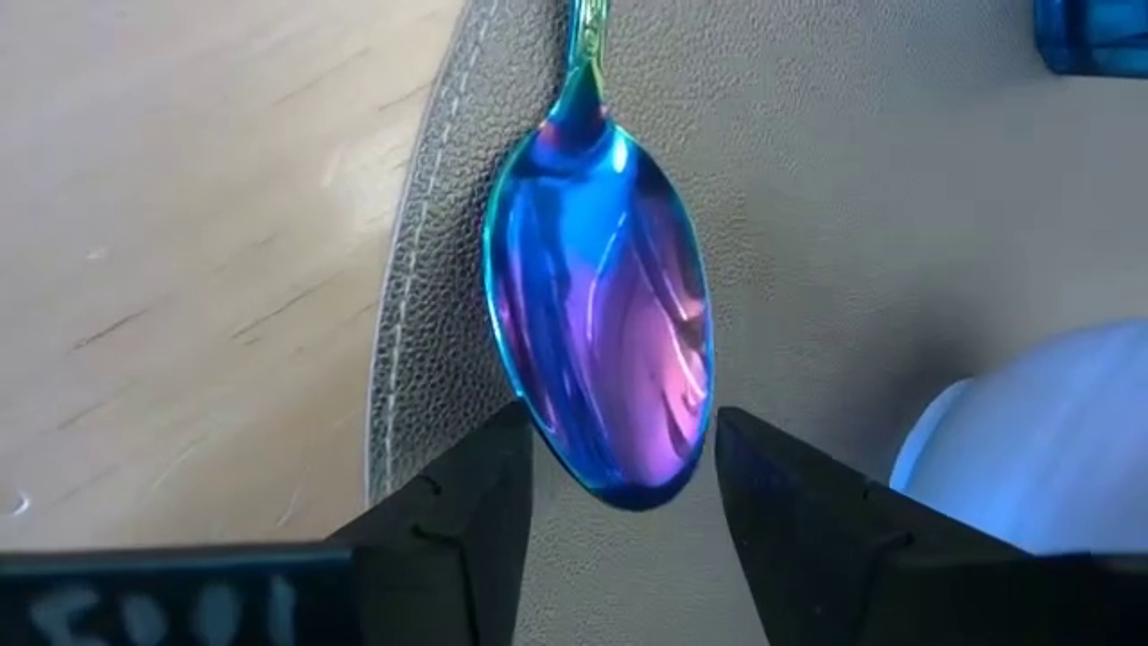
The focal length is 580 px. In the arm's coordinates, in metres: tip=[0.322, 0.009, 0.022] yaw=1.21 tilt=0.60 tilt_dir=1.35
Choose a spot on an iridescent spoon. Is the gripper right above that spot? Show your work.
Iridescent spoon: at (592, 257)
Spot straight below the gripper: (632, 429)
Error right in the picture ≈ -0.014 m
Error up in the picture ≈ 0.034 m
Picture right, in the arm's axes = (cos(yaw), sin(yaw)) = (cos(1.21), sin(1.21)) = (0.353, 0.936)
Picture up, in the arm's axes = (-sin(yaw), cos(yaw)) = (-0.936, 0.353)
Move = error right · picture right + error up · picture up = -0.014 · (0.353, 0.936) + 0.034 · (-0.936, 0.353) = (-0.037, -0.001) m
New position = tip + move = (0.322, 0.009) + (-0.037, -0.001) = (0.285, 0.008) m
Distance to move = √((-0.037)² + (-0.001)²) = 0.037 m
Lined up (within 0.02 m)? 0.037 ≥ 0.02, so no
